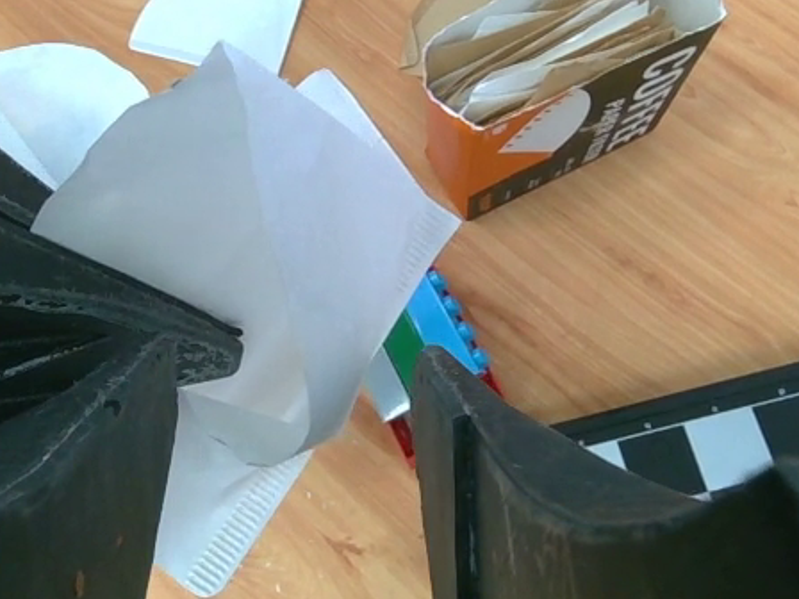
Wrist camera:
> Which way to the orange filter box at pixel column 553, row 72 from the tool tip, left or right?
right
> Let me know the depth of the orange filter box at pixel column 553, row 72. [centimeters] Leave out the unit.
34.9
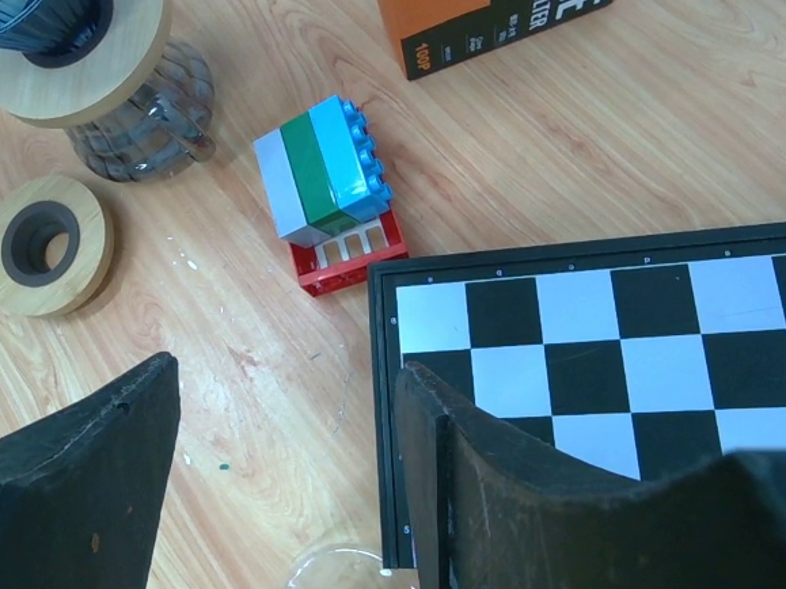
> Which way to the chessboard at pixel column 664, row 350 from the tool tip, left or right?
right
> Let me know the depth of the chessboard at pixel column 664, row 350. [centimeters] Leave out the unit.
27.8
